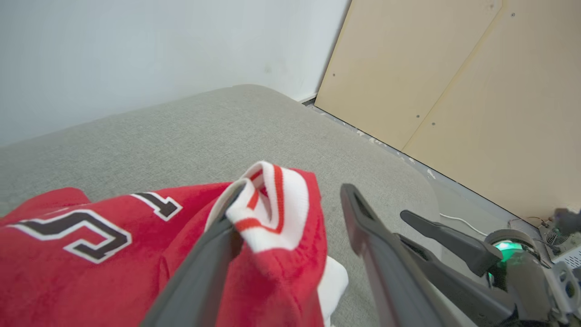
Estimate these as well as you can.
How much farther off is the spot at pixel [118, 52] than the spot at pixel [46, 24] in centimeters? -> 10.6 cm.
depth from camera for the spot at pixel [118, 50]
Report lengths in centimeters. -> 41.8 cm.
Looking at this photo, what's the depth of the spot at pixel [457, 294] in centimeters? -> 13.4 cm.
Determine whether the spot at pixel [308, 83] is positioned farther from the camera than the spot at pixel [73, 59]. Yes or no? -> Yes.
